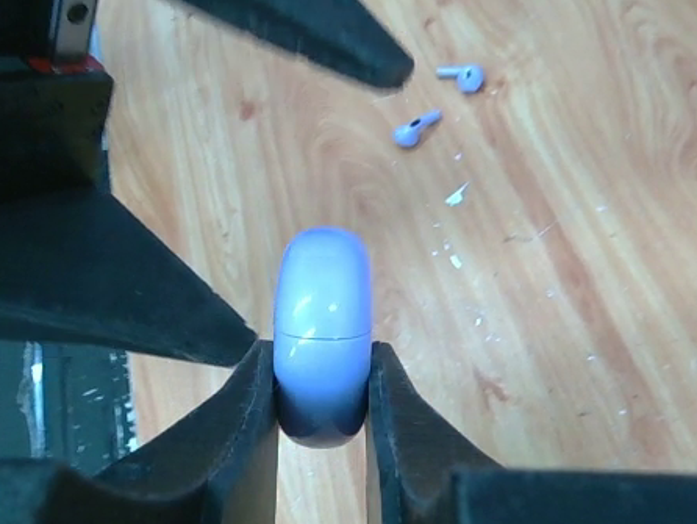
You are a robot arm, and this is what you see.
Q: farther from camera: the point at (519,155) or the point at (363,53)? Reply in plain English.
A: Between the point at (519,155) and the point at (363,53), the greater distance from the camera belongs to the point at (519,155).
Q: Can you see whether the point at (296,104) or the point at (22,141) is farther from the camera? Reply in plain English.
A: Ranking the point at (296,104) and the point at (22,141) by depth, the farther comes out as the point at (296,104).
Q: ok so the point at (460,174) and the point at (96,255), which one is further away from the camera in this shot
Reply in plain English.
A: Measured from the camera, the farther of the point at (460,174) and the point at (96,255) is the point at (460,174).
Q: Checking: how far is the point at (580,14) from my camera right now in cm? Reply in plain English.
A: From where the picture was taken, the point at (580,14) is about 39 cm away.
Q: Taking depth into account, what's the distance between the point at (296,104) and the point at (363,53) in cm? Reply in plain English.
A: distance from the point at (296,104) to the point at (363,53) is roughly 34 cm
